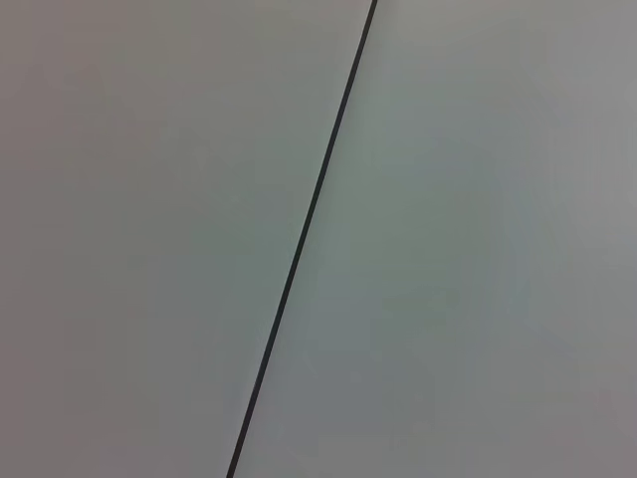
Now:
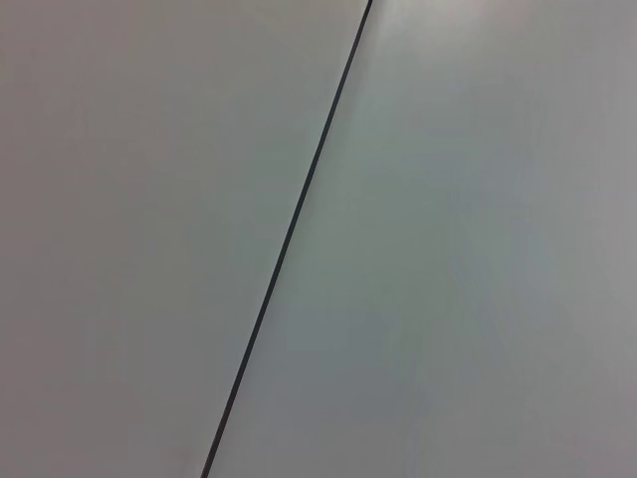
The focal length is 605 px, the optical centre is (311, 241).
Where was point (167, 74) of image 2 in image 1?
out of view
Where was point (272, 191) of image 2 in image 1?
[312, 98]
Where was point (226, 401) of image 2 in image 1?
[275, 311]
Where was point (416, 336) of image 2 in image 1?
[467, 242]
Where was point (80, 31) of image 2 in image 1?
out of view
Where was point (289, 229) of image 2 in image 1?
[331, 138]
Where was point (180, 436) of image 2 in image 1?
[233, 344]
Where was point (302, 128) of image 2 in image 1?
[341, 30]
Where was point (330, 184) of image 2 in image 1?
[373, 89]
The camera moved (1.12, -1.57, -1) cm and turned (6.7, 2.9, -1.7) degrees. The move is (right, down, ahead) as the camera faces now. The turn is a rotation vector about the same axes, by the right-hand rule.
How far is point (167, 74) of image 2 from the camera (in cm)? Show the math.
Same point in image 1: out of view, so can't triangulate
Depth ≈ 42.7 cm
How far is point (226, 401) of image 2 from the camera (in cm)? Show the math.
Same point in image 1: (275, 311)
Lens distortion: small
With the camera's turn undone = (275, 311) rotated by (-6.7, -2.9, 1.7) degrees = (240, 383)
Parallax in y = 383 - 401 = -18 px
Pixels from centre = 383 - 241 = 142 px
Depth = (focal length · move down - pixels from centre · move ahead) / parallax = (605 · (-1.57) - 142 · (-1)) / (-18) = (-949.85 - (-142)) / (-18) = -807.85 / (-18) = 44.9 cm
